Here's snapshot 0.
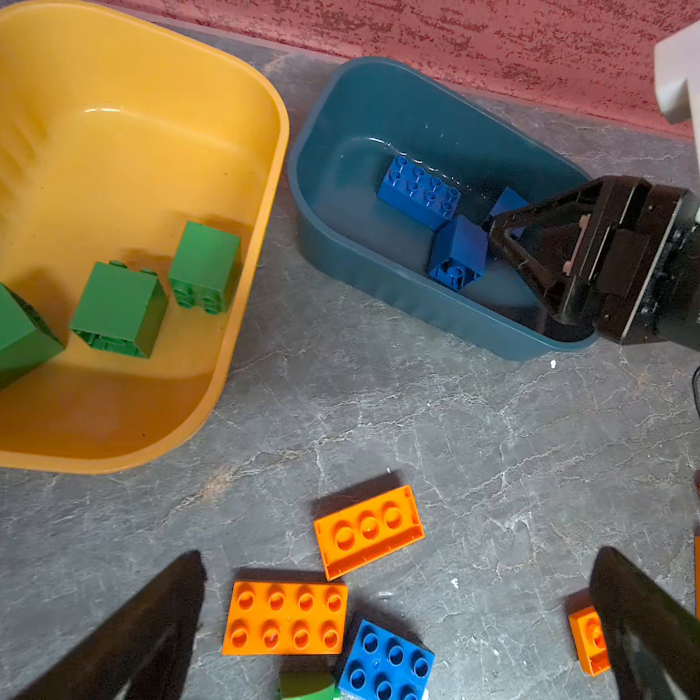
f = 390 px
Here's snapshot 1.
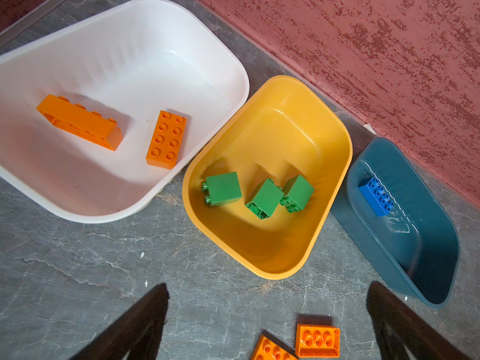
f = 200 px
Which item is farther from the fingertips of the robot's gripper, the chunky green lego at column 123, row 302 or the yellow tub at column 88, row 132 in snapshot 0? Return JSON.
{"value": "yellow tub"}
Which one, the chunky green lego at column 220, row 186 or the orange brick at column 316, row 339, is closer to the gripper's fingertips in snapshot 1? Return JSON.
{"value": "chunky green lego"}
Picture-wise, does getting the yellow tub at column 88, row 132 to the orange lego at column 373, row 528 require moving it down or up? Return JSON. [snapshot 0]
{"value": "down"}
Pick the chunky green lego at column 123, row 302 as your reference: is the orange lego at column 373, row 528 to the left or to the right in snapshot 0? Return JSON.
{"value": "right"}
